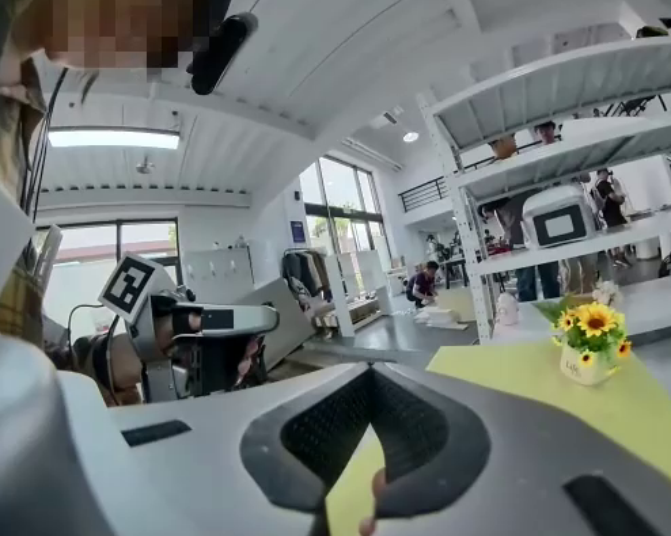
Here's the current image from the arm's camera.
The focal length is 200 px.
(1) How far does point x=375, y=220 lie from the point of view of this shot? No need to be exact.
Solution: 21 feet.
(2) Depth estimate for point x=376, y=307, please. No need to be exact.
Solution: 12 feet.
(3) What is the depth separation between point x=250, y=265 and point x=345, y=164, the farther of the two? No need to be exact.
Solution: 9 feet.
(4) Tell me whether point x=352, y=186 is closer to the camera than point x=313, y=128. Return a boolean.
Solution: False
(5) Guess how far point x=452, y=319 is from the lens. No need to be exact.
Solution: 7 feet.
